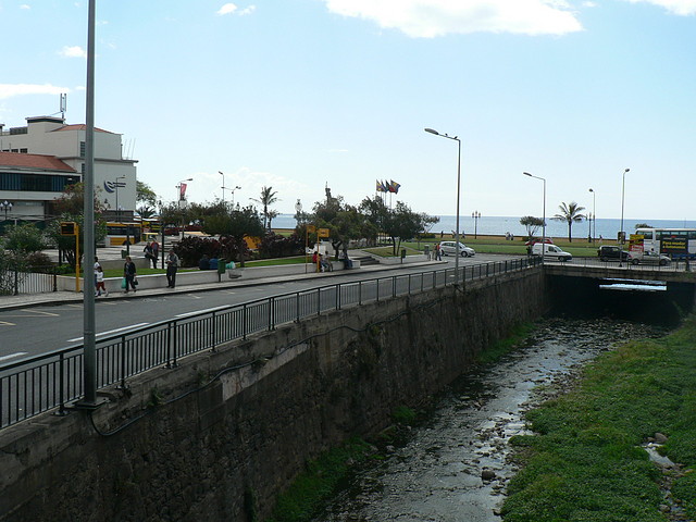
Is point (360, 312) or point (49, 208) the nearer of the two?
point (360, 312)

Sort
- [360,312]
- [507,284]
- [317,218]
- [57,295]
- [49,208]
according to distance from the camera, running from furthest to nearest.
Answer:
1. [49,208]
2. [317,218]
3. [507,284]
4. [57,295]
5. [360,312]

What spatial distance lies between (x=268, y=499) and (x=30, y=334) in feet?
26.5

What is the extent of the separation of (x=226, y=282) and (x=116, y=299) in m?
9.08

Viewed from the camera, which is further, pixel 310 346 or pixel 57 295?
pixel 57 295

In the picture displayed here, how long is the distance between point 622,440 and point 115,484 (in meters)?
14.9

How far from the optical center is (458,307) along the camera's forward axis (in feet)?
105

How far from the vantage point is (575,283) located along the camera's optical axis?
55.4 m

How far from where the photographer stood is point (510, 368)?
32.0 meters

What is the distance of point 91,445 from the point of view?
1027cm

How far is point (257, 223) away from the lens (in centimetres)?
4353

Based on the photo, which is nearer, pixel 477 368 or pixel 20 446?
pixel 20 446

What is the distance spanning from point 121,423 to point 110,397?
47 centimetres

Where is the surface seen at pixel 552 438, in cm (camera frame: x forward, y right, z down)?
(2083, 608, 528)

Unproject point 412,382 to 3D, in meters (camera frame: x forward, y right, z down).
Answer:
(25.09, 2.31, 4.33)

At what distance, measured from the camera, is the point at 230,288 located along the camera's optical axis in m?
34.0

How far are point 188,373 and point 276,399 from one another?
12.7ft

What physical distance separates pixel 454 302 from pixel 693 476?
15193 mm

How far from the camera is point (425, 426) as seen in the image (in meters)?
22.5

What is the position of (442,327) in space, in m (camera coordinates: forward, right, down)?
(29.48, 3.95, 2.81)

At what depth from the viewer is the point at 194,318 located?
14.9 meters

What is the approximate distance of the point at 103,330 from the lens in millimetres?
19359

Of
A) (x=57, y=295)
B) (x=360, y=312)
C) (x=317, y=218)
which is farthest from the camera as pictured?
(x=317, y=218)
